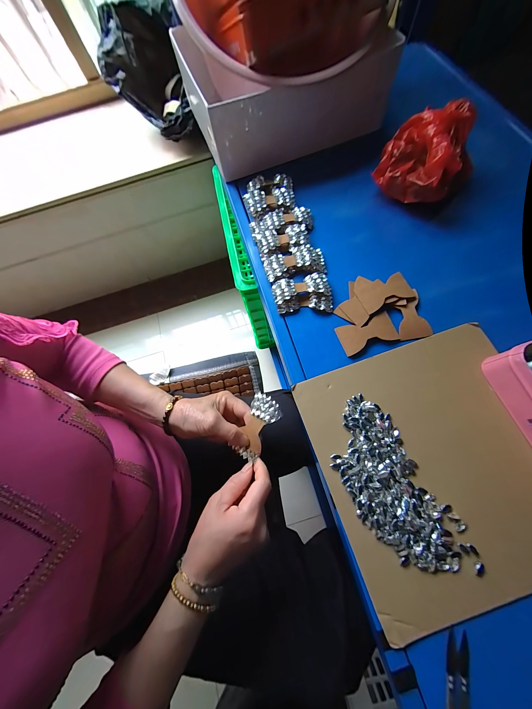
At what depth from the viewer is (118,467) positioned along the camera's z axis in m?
0.273

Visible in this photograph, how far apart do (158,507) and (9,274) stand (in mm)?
1328

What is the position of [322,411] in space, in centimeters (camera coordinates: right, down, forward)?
(7.9, 7.8, 32.4)

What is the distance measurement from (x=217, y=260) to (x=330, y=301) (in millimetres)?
1027

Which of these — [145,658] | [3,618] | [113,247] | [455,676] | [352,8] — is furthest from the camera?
[113,247]

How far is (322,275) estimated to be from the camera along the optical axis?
1.265 feet

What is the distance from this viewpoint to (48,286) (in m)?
1.115

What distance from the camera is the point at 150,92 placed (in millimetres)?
808

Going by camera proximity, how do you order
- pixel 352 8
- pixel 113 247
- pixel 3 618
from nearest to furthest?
pixel 3 618
pixel 352 8
pixel 113 247

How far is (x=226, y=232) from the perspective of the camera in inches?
24.61

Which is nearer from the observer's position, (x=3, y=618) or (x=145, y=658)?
(x=3, y=618)

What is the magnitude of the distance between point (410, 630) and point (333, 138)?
78.8cm

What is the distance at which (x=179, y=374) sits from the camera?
0.524 meters

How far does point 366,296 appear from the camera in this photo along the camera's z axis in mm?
365

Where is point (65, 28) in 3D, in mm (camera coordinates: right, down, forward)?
(-701, -1141, 821)

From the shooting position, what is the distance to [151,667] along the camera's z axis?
204 mm

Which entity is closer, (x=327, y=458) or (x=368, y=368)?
(x=327, y=458)

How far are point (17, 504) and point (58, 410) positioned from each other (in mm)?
66

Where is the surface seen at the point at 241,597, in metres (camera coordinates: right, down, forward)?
(-0.036, 0.356, 0.344)

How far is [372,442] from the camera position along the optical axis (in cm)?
29.7

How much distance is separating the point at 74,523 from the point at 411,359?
40.9 cm

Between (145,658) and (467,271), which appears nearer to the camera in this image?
(145,658)

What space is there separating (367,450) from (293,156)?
0.605 meters
